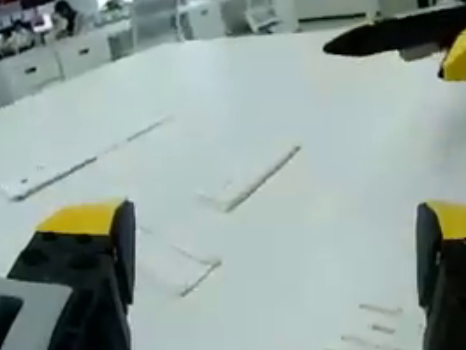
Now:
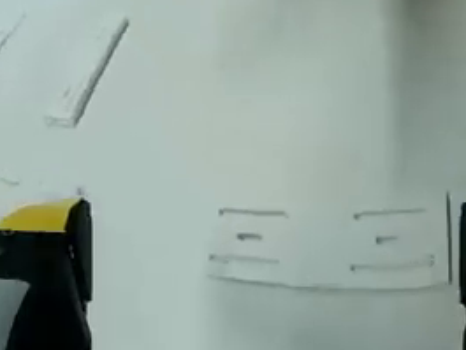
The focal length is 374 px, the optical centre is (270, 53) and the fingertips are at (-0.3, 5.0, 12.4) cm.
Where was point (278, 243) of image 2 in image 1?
[406, 339]
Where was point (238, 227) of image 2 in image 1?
[373, 320]
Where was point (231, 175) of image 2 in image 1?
[376, 282]
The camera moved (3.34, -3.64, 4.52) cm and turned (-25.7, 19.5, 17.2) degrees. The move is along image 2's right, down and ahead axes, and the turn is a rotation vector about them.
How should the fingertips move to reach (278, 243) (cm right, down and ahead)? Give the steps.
In image 1: (406, 339)
Lens distortion: too large to triangulate
Estimated depth ≈ 15.3 cm
Right of the camera ≈ 0.4 cm
Down from the camera ≈ 8.6 cm
Offset = (right, down, depth) − fingertips = (0.4, 8.6, 15.3) − (-0.3, 5.0, 12.4) = (0.7, 3.6, 2.9) cm
Between the fingers? no
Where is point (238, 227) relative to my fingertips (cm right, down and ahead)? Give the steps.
In image 1: (373, 320)
Lens distortion: too large to triangulate
Estimated depth ≈ 16.3 cm
Right of the camera ≈ -1.5 cm
Down from the camera ≈ 8.3 cm
Offset = (right, down, depth) − fingertips = (-1.5, 8.3, 16.3) − (-0.3, 5.0, 12.4) = (-1.2, 3.3, 3.9) cm
Between the fingers? no
